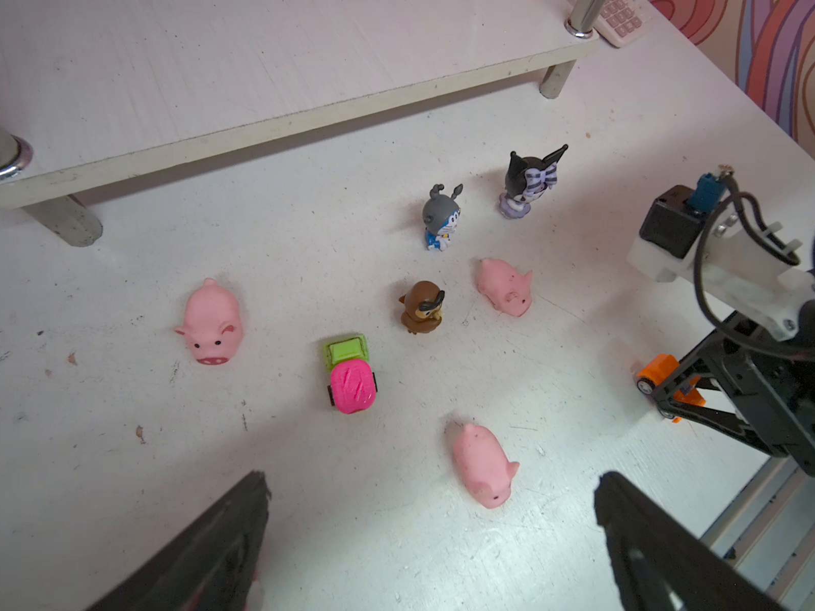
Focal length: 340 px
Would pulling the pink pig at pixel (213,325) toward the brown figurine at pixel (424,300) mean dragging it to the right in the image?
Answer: yes
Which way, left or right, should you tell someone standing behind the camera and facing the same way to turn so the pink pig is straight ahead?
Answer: left
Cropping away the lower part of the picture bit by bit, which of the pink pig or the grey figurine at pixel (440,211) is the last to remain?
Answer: the grey figurine
